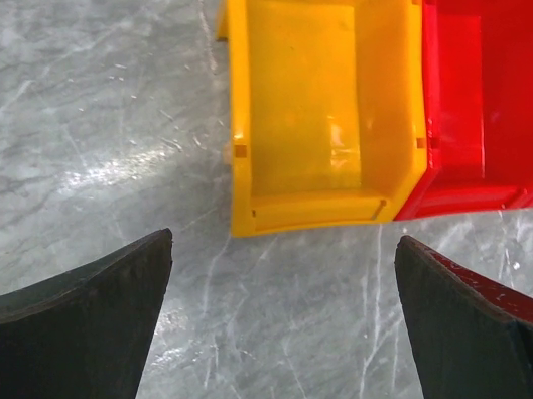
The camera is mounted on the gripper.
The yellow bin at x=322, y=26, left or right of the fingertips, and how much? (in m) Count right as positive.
0.022

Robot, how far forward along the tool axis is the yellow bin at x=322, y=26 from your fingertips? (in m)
0.215

